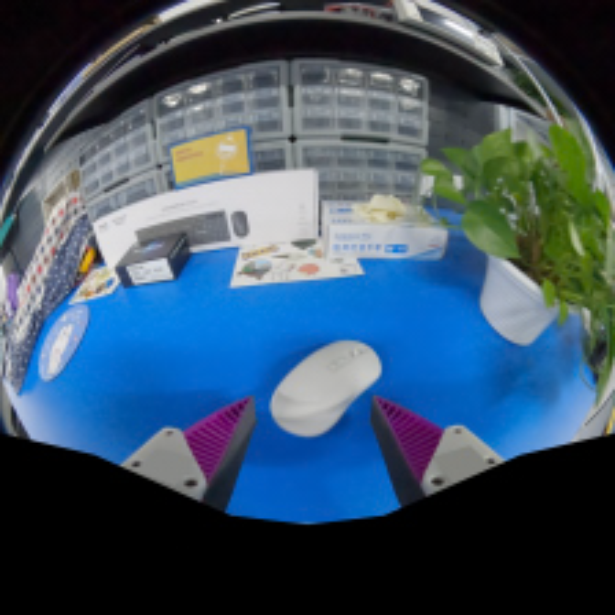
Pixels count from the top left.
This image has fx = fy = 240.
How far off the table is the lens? 21.8 centimetres.
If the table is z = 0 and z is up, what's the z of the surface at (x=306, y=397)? 2.6 centimetres.
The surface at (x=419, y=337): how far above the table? 0.0 centimetres.
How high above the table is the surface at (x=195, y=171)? 16.7 centimetres.
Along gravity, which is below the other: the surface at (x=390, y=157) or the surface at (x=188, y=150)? The surface at (x=390, y=157).
